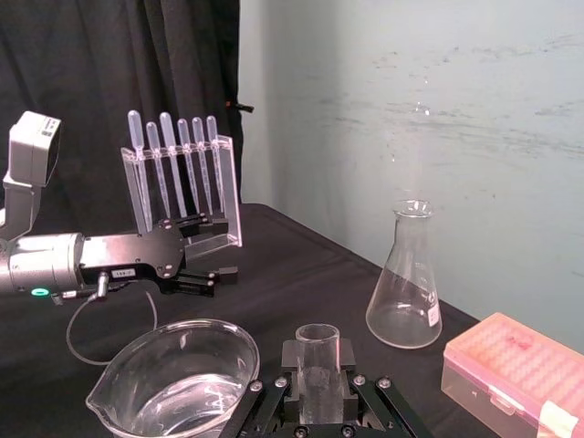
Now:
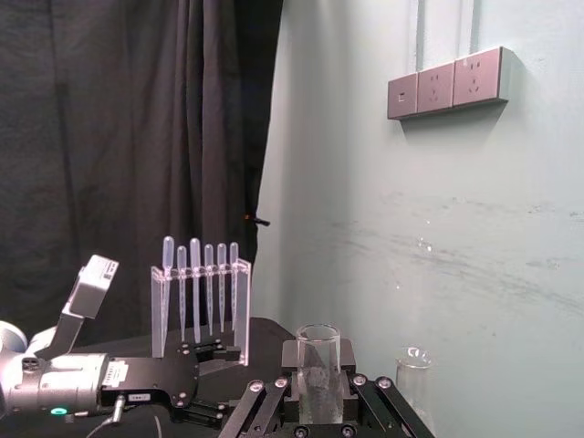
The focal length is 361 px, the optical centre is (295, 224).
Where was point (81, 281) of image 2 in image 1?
[12, 139]
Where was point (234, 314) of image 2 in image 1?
[221, 195]
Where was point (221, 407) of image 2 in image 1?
[211, 275]
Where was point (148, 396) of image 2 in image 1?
[132, 271]
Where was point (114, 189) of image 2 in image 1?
[74, 81]
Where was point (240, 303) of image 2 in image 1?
[226, 183]
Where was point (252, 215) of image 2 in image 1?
[233, 101]
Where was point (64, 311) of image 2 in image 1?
[6, 180]
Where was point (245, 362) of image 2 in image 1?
[238, 243]
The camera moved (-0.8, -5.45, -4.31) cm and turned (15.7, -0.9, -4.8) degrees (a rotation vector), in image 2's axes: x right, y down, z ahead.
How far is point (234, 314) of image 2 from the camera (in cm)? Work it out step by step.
Same point in image 1: (221, 195)
Lens distortion: small
Corrected for the turn = (221, 195) rotated by (-15.7, 0.9, 4.8) degrees = (224, 289)
Shift in y = 289 - 314 = -25 px
Pixels from centre = 289 - 224 = 65 px
Depth = (focal length · move down - pixels from centre · move ahead) / shift = (361 · (-5.45) - 65 · (-4.31)) / (-25) = (-1967.45 - (-280.15)) / (-25) = -1687.3 / (-25) = 67.5 cm
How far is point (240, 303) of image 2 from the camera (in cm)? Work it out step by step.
Same point in image 1: (226, 183)
Lens distortion: small
Corrected for the turn = (226, 183) rotated by (-15.7, 0.9, 4.8) degrees = (231, 277)
Shift in y = 277 - 303 = -26 px
Pixels from centre = 277 - 224 = 53 px
Depth = (focal length · move down - pixels from centre · move ahead) / shift = (361 · (-5.45) - 53 · (-4.31)) / (-26) = (-1967.45 - (-228.43)) / (-26) = -1739.02 / (-26) = 66.9 cm
